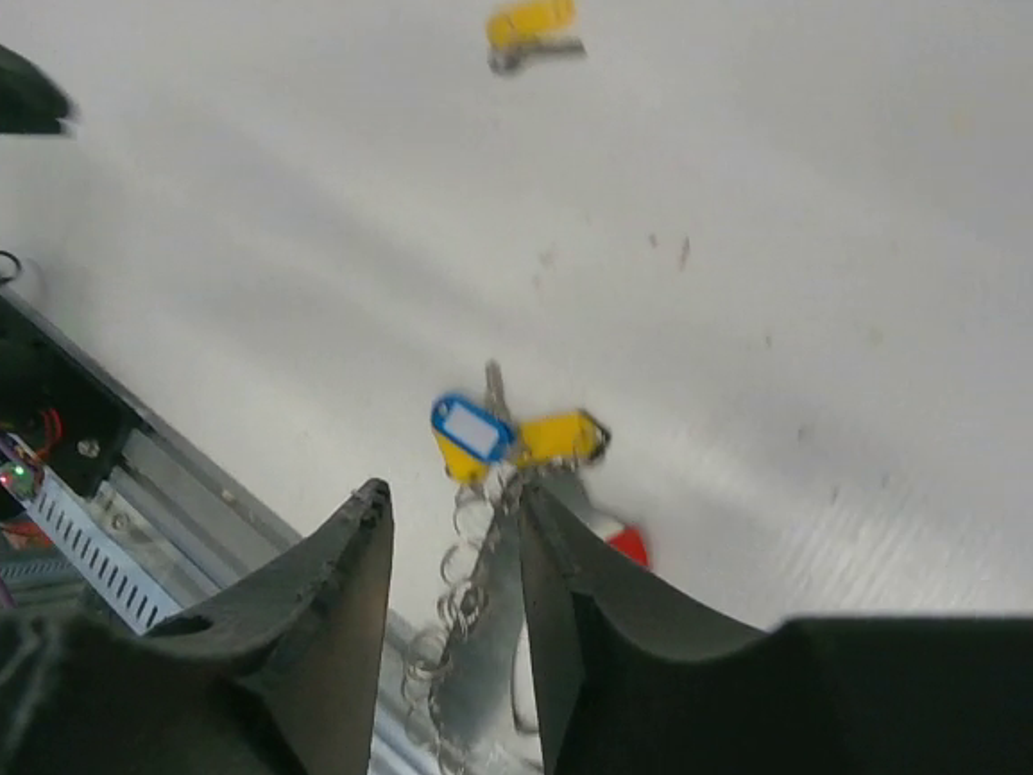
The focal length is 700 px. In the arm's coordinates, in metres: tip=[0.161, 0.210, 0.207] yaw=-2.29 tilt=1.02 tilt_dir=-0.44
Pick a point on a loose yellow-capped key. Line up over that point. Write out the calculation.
Loose yellow-capped key: pixel (532, 24)
Where the gripper would land: (631, 481)
Offset right in the image ≈ -0.049 m
Offset up in the image ≈ 0.244 m
Image right, in the arm's axes = (cos(yaw), sin(yaw)) = (cos(-2.29), sin(-2.29)) = (-0.659, -0.752)
Image up, in the arm's axes = (-sin(yaw), cos(yaw)) = (0.752, -0.659)
Move = offset right * image right + offset up * image up = -0.049 * (-0.659, -0.752) + 0.244 * (0.752, -0.659) = (0.216, -0.124) m
Target = tip + move = (0.161, 0.210) + (0.216, -0.124) = (0.377, 0.086) m
Length of the move = sqrt(0.216^2 + (-0.124)^2) = 0.249 m
Lined up to begin with (within 0.02 m)? 0.249 >= 0.02, so no
